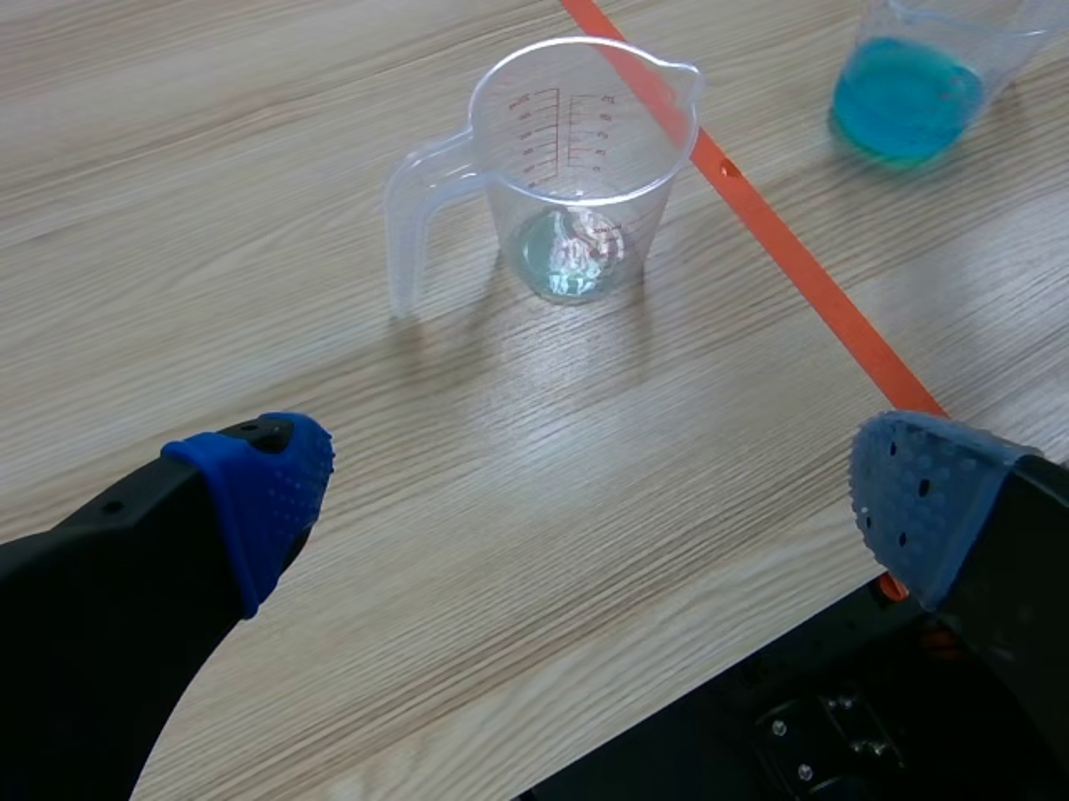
If a waterline drawn on the image rose steadily from its bottom edge, which of the strip seen at column 892, row 376 or the liquid seen at column 907, row 99 would it reach last?

The liquid

If paint floods the photo upward from the bottom, does the strip seen at column 892, row 376 stay clear of it longer than the liquid seen at column 907, row 99?

No

Suppose another picture is butted against this photo's left edge. Is the strip seen at column 892, row 376 nearer that shared border than the opposite edge?

No

If the wrist turned the camera toward the strip seen at column 892, row 376, would it be turning right or left?

Right

